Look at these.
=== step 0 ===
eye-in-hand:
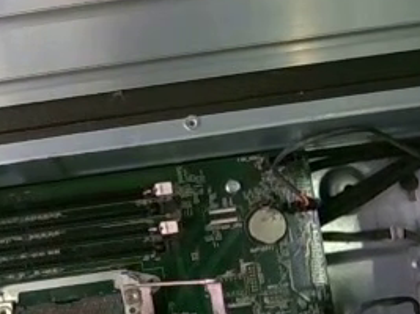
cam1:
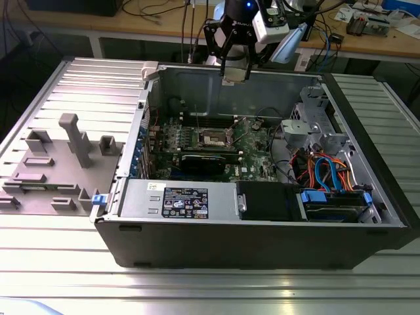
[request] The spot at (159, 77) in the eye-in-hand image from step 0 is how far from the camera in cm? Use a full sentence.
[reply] Along the camera's viewing axis, the spot at (159, 77) in the eye-in-hand image from step 0 is 37.2 cm out.
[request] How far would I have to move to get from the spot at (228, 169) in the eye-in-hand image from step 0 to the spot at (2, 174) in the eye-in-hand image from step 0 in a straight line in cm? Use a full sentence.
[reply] Going straight from the spot at (228, 169) in the eye-in-hand image from step 0 to the spot at (2, 174) in the eye-in-hand image from step 0 covers 12.4 cm.
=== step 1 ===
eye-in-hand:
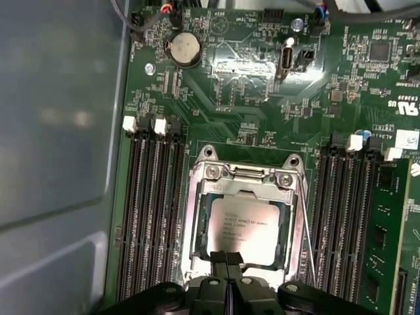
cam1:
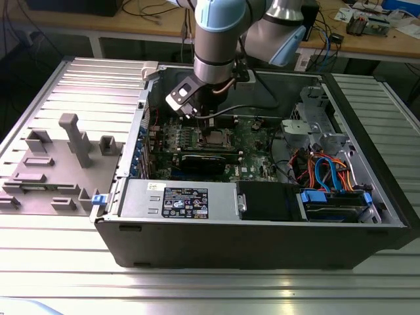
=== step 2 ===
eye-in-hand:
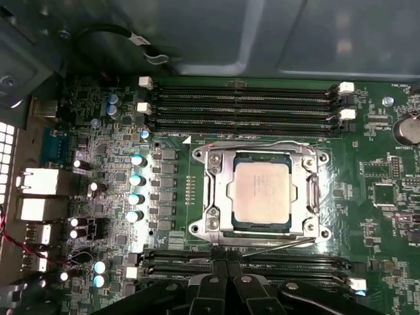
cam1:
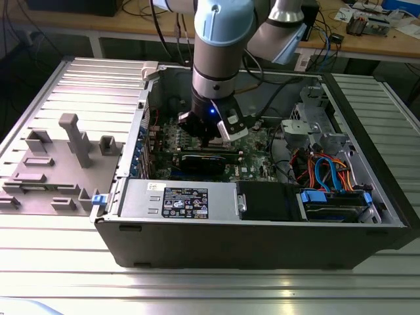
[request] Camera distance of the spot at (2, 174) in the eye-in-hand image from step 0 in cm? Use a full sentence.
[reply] From the lens, the spot at (2, 174) in the eye-in-hand image from step 0 is about 31.9 cm away.
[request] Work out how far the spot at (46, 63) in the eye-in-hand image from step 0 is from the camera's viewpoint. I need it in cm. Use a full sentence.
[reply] Relative to the camera, the spot at (46, 63) in the eye-in-hand image from step 0 sits at a depth of 36.4 cm.
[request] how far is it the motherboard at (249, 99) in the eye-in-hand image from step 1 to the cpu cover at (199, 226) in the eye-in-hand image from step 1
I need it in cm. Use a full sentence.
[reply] From the motherboard at (249, 99) in the eye-in-hand image from step 1 to the cpu cover at (199, 226) in the eye-in-hand image from step 1 it is 9.0 cm.
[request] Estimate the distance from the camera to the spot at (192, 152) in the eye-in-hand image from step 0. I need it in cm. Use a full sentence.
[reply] Along the camera's viewing axis, the spot at (192, 152) in the eye-in-hand image from step 0 is 33.4 cm out.
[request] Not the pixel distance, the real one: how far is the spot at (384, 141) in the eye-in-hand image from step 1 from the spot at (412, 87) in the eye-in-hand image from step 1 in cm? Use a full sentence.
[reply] The spot at (412, 87) in the eye-in-hand image from step 1 lies at a distance from the spot at (384, 141) in the eye-in-hand image from step 1 of about 3.7 cm.
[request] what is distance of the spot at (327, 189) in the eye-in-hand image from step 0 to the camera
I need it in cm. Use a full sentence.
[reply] Relative to the camera, the spot at (327, 189) in the eye-in-hand image from step 0 sits at a depth of 37.7 cm.
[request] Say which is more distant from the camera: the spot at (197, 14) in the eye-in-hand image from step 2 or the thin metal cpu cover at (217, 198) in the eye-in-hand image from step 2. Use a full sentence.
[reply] Of the spot at (197, 14) in the eye-in-hand image from step 2 and the thin metal cpu cover at (217, 198) in the eye-in-hand image from step 2, the more distant from the viewpoint is the thin metal cpu cover at (217, 198) in the eye-in-hand image from step 2.
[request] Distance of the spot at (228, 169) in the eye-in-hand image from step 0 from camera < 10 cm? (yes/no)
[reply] no
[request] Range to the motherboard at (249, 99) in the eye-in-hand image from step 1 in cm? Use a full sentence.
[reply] The estimated depth of the motherboard at (249, 99) in the eye-in-hand image from step 1 from the camera is 17.0 cm.
